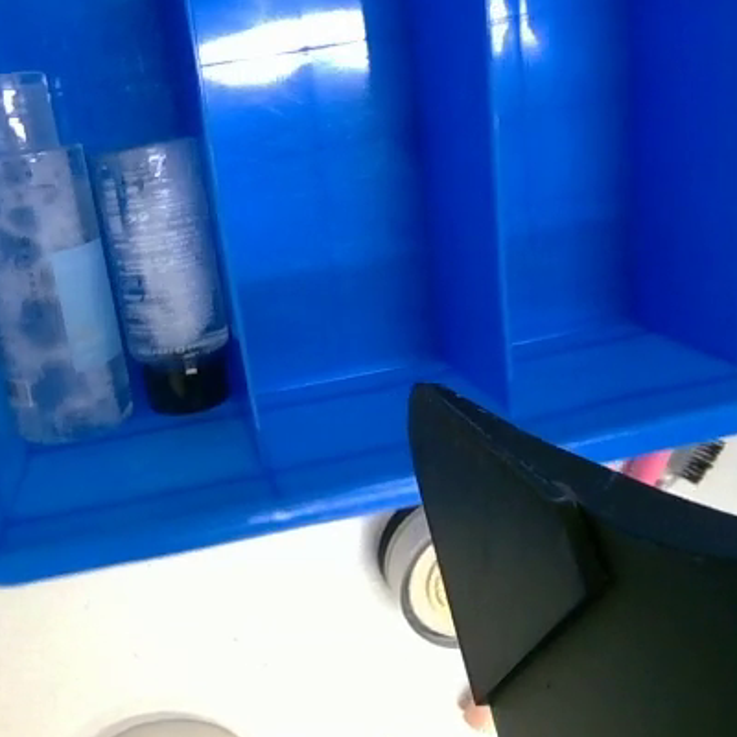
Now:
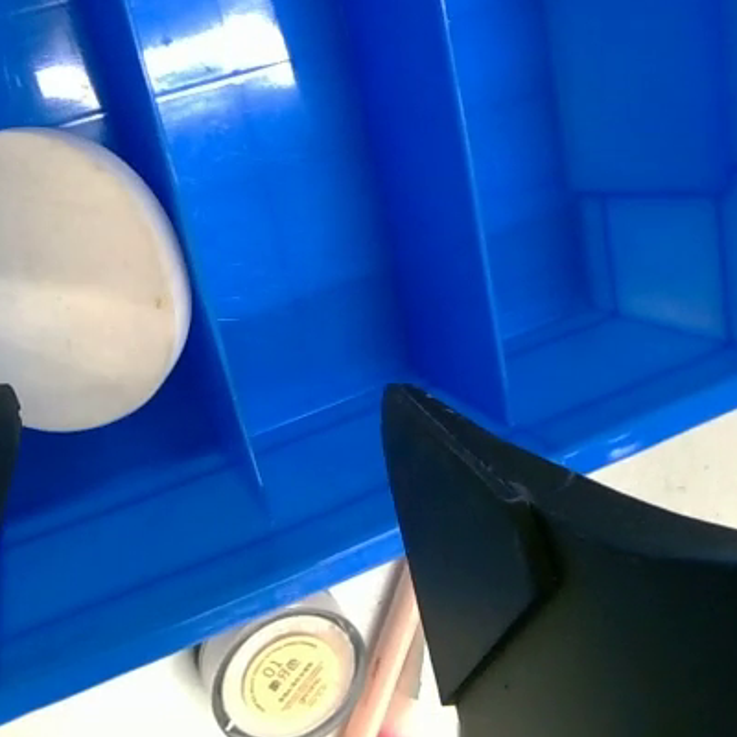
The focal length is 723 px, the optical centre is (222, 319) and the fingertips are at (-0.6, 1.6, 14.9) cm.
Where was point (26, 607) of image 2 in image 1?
[285, 450]
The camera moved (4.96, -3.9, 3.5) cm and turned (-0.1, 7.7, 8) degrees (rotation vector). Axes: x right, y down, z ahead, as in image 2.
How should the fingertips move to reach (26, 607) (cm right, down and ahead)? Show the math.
Match in image 1: (285, 450)
Lens distortion: small
Corrected for the turn = (285, 450) rotated by (0.1, -7.7, -8) degrees = (205, 445)
Shift in x = 205 - 26 = 179 px
Pixels from centre = 205 - 222 = -17 px
Depth = (focal length * move right - pixels from centre * move ahead) / shift = (723 * 4.96 - (-17) * 3.5) / 179 = (3586.08 - (-59.5)) / 179 = 3645.58 / 179 = 20.4 cm
Right of the camera = (x - centre x) * depth / focal length = (26 - 222) * 20.4 / 723 = -5.5 cm
Down from the camera = (y - centre y) * depth / focal length = (607 - 319) * 20.4 / 723 = 8.1 cm
From the fingertips = (right, down, depth) - fingertips = (-5.5, 8.1, 20.4) - (-0.6, 1.6, 14.9) = (-4.9, 6.5, 5.5) cm
Would closing now pinch that exact spot? no
